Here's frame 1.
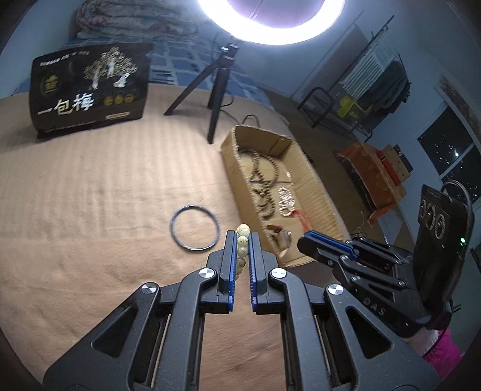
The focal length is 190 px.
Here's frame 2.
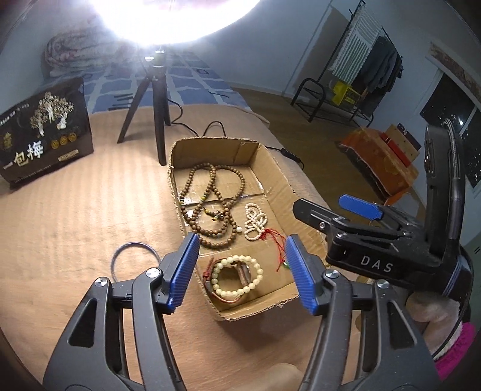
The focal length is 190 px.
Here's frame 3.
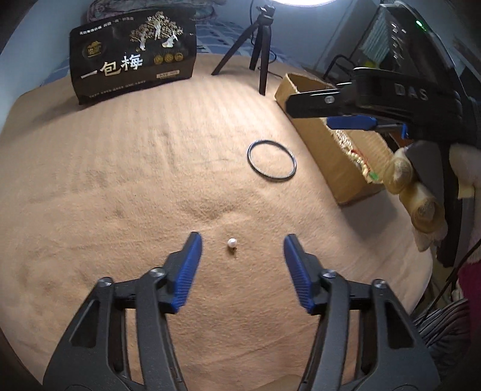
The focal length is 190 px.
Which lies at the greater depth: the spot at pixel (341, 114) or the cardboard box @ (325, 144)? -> The cardboard box @ (325, 144).
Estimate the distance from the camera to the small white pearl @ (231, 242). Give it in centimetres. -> 17 cm.
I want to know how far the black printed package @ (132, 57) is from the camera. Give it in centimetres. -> 21 cm.
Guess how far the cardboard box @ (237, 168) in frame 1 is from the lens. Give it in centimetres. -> 29 cm.
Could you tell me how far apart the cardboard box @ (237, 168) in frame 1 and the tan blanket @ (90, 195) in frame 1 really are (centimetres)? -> 23 cm.
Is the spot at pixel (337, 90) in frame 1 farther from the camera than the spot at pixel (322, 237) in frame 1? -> Yes.
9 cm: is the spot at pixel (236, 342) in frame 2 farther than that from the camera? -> Yes.
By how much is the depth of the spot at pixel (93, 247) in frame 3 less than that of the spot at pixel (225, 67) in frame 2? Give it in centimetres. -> 132 cm.
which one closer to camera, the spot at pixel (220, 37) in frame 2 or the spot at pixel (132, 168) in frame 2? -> The spot at pixel (132, 168) in frame 2.
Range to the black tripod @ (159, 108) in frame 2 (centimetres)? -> 27 cm.
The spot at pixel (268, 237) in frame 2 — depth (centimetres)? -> 28 cm.
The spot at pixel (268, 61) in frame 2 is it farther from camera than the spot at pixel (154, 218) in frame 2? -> Yes.
